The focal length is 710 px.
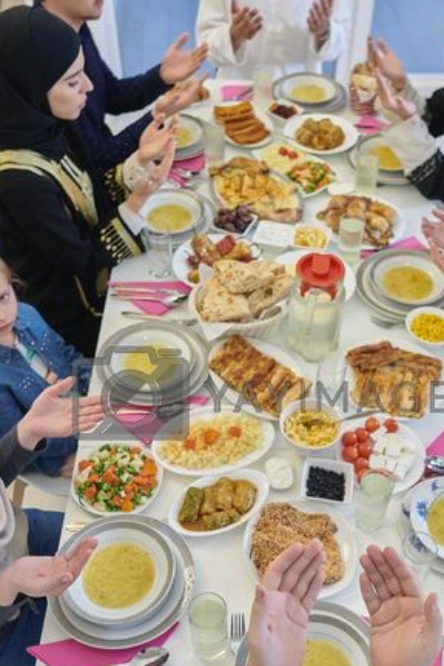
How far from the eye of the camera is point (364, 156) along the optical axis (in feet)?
8.20

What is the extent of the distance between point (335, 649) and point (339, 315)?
90 centimetres

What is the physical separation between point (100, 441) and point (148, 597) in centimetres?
45

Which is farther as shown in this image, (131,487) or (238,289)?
(238,289)

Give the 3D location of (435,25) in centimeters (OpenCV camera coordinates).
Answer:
(144, -205, 488)

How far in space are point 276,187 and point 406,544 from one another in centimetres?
135

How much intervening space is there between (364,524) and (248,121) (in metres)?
1.68

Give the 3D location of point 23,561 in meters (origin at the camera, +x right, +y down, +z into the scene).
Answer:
(-0.39, 0.46, 1.42)

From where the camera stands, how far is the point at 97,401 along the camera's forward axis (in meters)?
1.76

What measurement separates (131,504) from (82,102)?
1233 millimetres

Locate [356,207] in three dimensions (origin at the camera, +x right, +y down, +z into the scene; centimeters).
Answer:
(44, -41, 236)

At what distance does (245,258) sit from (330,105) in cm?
102

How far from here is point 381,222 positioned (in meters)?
2.31

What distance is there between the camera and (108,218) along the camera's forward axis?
7.49ft

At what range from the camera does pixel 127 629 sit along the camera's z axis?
1411mm

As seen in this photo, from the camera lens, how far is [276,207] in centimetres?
238

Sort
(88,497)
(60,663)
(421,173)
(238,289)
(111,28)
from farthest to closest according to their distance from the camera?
1. (111,28)
2. (421,173)
3. (238,289)
4. (88,497)
5. (60,663)

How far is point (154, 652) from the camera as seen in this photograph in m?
1.38

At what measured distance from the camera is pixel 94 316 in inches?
98.6

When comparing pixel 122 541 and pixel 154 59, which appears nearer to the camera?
pixel 122 541

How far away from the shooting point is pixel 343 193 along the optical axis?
2491mm

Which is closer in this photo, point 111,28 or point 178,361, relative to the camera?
point 178,361

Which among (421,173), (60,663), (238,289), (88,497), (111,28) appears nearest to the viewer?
(60,663)
